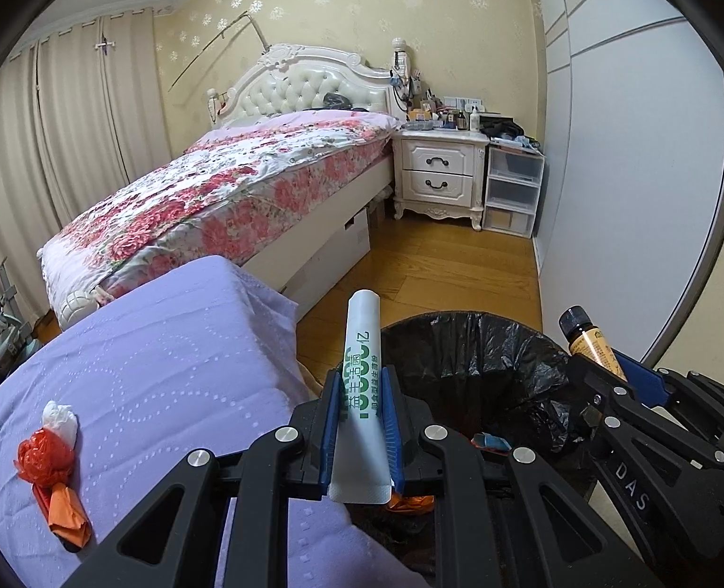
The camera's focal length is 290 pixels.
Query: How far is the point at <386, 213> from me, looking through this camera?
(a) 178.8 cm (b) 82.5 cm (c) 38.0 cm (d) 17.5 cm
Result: (a) 178.8 cm
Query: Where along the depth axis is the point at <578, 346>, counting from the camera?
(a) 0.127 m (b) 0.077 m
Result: (a) 0.127 m
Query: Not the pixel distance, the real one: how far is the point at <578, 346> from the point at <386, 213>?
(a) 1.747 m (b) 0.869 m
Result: (a) 1.747 m
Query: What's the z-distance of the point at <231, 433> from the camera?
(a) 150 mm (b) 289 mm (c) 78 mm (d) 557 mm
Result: (a) 150 mm
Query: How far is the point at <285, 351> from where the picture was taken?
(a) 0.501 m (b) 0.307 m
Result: (b) 0.307 m
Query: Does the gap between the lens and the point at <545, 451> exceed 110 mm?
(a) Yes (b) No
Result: (a) Yes
